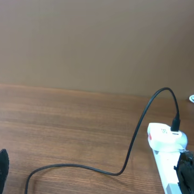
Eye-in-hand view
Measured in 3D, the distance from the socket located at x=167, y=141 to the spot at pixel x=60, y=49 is 44 cm.
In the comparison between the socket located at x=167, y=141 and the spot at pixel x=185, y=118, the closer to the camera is the socket located at x=167, y=141.
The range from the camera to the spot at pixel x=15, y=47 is 59 cm.
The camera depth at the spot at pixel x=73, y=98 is 59 cm.
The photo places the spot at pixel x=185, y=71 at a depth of 60 cm.
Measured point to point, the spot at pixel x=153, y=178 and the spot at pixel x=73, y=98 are 35 cm apart.
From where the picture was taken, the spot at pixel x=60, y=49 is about 59 cm away.
